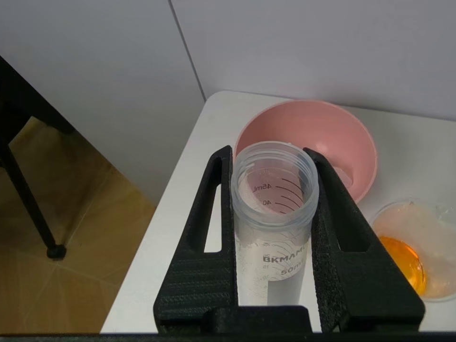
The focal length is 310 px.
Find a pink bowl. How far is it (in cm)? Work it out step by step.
Position in the image: (309, 124)
Opposite edges: (254, 118), (377, 166)
Size in pixels = sqrt((377 - 254)^2 + (166 - 118)^2) = 132 px
Physical size: about 14.5 cm
Depth = focal length * physical size / size in pixels = 310 * 14.5 / 132 = 34.1 cm
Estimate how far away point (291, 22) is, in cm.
35.1
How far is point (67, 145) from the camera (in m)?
1.618
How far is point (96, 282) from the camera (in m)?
1.208
